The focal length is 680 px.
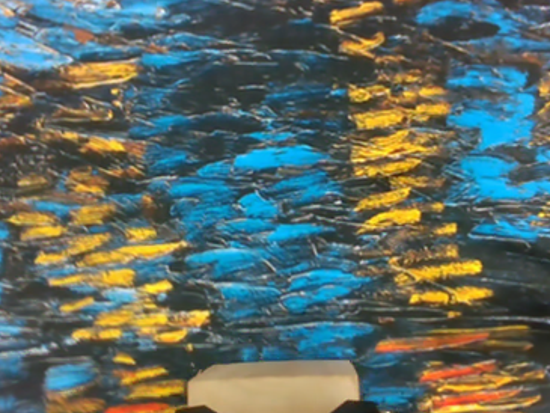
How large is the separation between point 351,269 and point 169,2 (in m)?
0.15

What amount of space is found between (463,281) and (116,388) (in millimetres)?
159

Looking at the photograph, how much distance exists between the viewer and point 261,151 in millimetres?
308

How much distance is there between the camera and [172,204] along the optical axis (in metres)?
0.30

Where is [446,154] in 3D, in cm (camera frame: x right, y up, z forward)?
(7.5, 2.3, 29.9)

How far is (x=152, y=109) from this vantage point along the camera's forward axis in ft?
1.02

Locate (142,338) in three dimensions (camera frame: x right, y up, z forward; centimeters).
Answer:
(-5.9, -5.9, 30.0)

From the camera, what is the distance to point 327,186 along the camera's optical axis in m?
0.30

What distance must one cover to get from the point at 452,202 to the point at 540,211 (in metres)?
0.04

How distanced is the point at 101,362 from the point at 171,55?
14.2 cm

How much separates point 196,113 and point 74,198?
0.07 metres

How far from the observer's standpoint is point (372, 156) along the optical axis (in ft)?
0.98

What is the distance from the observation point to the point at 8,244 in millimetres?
309

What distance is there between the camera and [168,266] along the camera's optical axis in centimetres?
30.3

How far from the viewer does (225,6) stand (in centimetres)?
31.6

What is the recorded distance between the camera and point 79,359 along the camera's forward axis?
30.1 cm

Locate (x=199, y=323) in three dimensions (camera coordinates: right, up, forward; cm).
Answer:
(-3.3, -5.2, 30.0)

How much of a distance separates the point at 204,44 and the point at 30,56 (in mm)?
80
